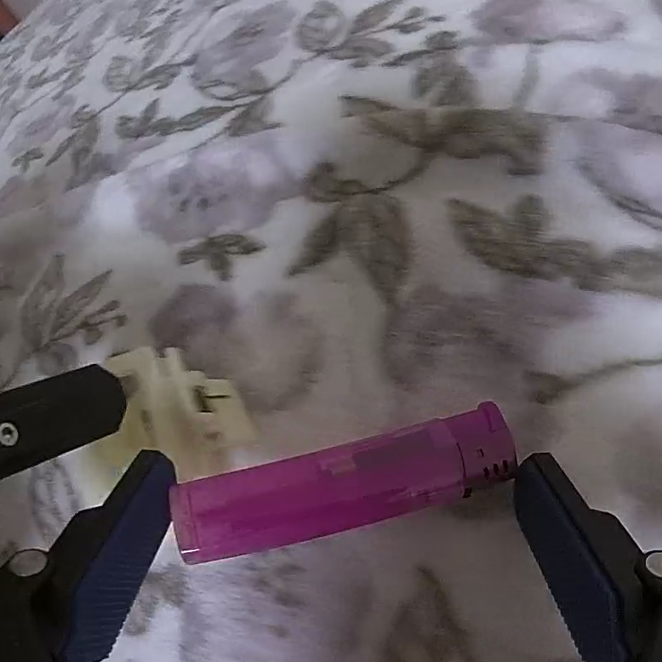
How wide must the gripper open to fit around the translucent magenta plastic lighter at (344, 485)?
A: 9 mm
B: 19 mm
B
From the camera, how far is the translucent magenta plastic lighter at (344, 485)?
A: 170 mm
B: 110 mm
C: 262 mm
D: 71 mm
B
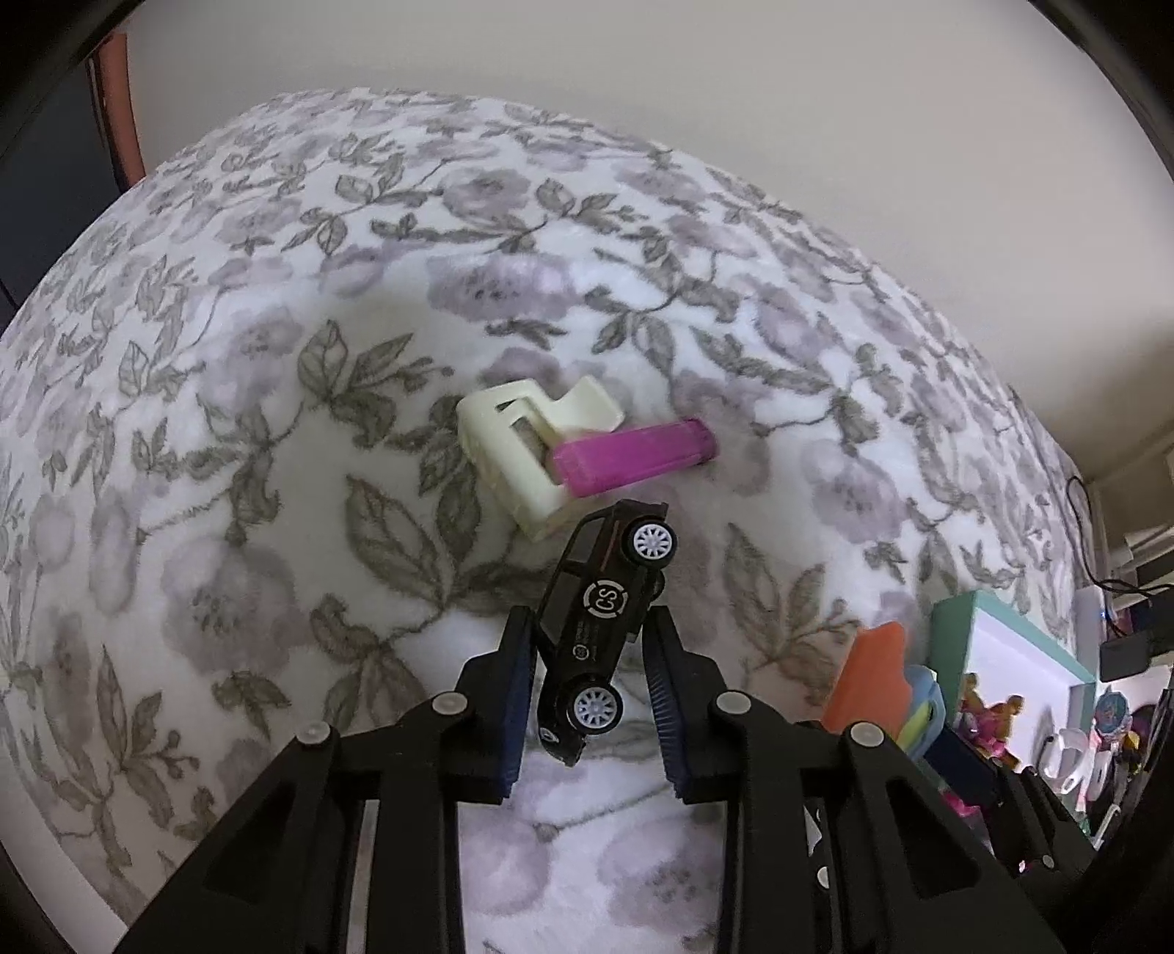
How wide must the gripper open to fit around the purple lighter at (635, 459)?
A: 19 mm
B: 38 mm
A
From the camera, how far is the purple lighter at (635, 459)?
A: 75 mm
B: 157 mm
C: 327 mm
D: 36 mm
B
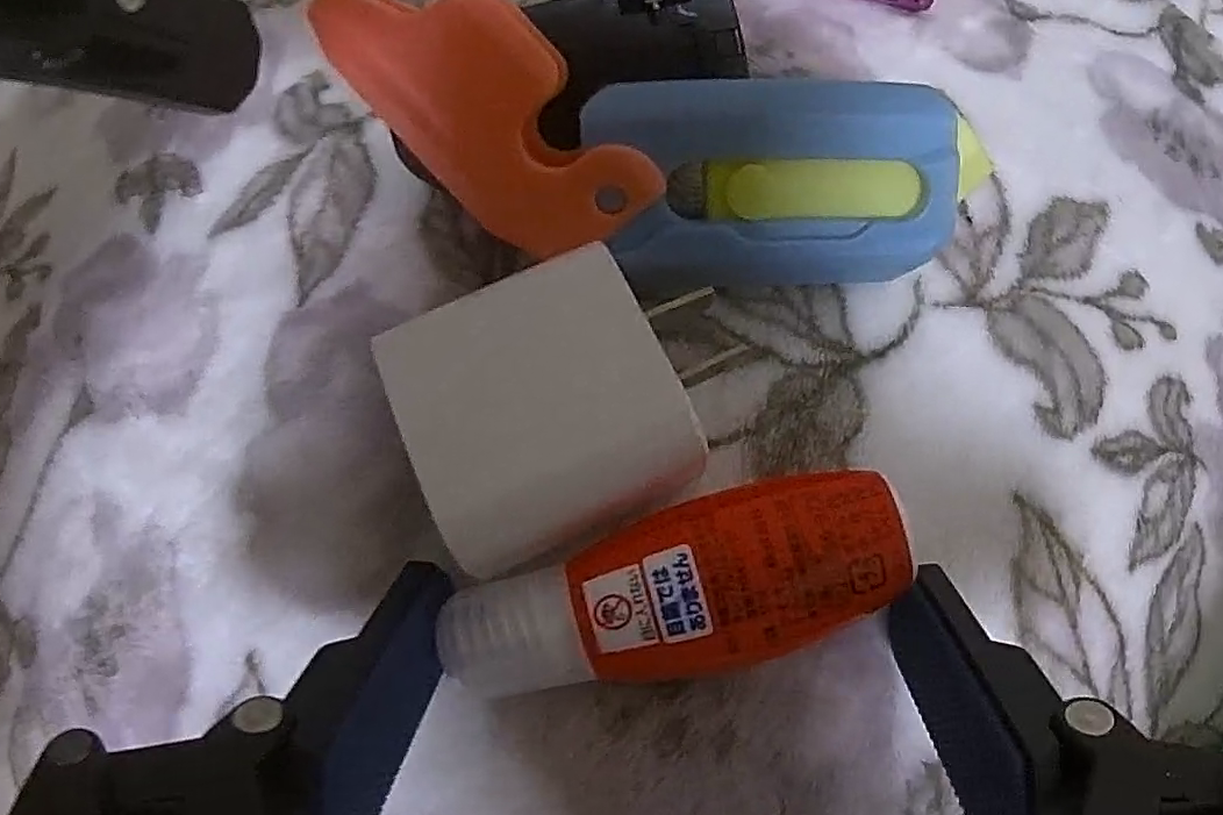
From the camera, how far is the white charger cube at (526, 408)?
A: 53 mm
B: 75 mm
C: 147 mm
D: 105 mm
D
